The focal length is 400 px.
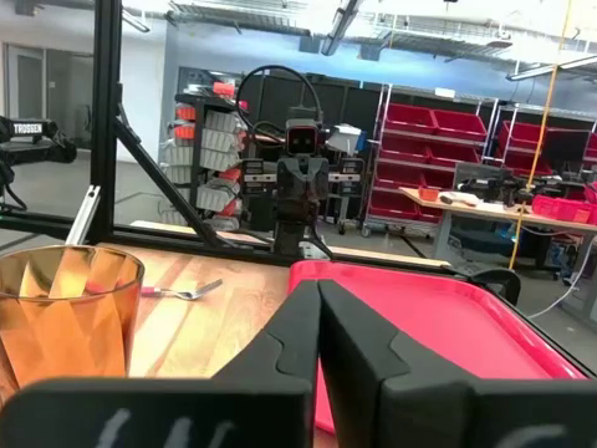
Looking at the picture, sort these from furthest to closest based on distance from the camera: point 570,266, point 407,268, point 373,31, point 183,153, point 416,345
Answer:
point 373,31, point 570,266, point 183,153, point 407,268, point 416,345

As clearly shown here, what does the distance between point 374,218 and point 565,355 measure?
386.3 cm

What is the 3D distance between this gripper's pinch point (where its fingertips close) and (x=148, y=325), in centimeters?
43.6

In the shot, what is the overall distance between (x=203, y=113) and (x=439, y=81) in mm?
3679

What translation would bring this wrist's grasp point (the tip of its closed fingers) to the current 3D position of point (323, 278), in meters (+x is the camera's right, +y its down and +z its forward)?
(0.040, 0.077, 0.608)

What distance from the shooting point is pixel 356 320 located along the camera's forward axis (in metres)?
0.079

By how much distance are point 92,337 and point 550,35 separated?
560.2 cm

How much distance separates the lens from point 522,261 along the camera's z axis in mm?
3797

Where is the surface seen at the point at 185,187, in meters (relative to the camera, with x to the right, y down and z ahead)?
(-0.794, -0.257, 2.783)

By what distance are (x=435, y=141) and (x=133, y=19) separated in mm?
4011

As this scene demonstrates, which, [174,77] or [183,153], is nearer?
[183,153]

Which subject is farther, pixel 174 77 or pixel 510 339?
pixel 174 77

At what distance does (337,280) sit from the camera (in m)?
0.726

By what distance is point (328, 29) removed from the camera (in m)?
4.981

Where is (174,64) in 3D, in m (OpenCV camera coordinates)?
(-1.633, -2.102, 5.191)

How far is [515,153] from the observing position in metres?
4.278

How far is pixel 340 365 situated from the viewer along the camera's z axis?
0.080 meters

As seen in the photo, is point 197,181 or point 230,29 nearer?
point 197,181

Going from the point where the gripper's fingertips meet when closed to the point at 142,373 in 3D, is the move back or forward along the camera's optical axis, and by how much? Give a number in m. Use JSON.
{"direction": "forward", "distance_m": 0.286}

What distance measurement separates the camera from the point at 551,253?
148.59 inches

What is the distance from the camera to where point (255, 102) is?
13.882 ft

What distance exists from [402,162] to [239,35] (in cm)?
278.2

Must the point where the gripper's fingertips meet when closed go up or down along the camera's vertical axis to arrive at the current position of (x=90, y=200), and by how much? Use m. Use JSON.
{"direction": "up", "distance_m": 0.061}

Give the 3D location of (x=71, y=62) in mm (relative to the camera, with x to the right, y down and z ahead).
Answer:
(-2717, -1927, 4623)

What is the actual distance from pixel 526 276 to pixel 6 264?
13.640ft

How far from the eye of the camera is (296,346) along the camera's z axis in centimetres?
6.7

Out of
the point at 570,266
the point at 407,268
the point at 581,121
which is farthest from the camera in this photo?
the point at 581,121
